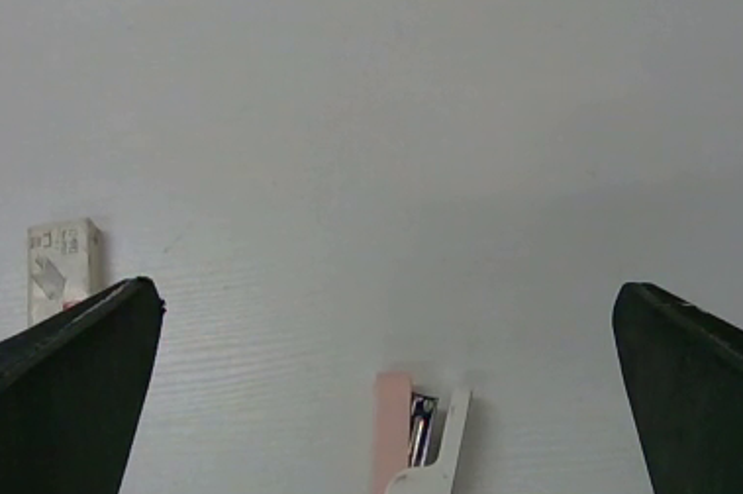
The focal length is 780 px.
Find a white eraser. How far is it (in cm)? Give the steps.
Position in the image: (63, 251)
Edge pixels: (28, 272), (100, 272)
Apparent size = 100 - 28 = 72 px
Actual size ~ 3.2 cm
Depth = focal length * actual size / apparent size = 780 * 3.2 / 72 = 34.7 cm
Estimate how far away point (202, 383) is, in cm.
34.9
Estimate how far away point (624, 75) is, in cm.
41.8
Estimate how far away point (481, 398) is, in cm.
34.3
